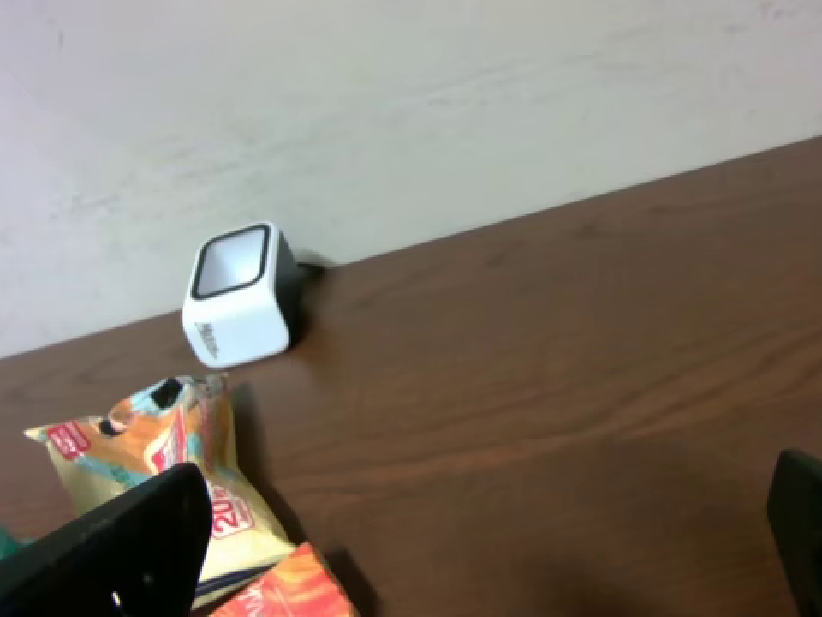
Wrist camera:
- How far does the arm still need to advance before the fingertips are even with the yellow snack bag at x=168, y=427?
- 23.4 centimetres from the fingertips.
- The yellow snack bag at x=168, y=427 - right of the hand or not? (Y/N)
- N
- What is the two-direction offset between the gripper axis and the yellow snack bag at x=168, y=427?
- It's 21.2 centimetres left and 16.0 centimetres down in the gripper's frame.
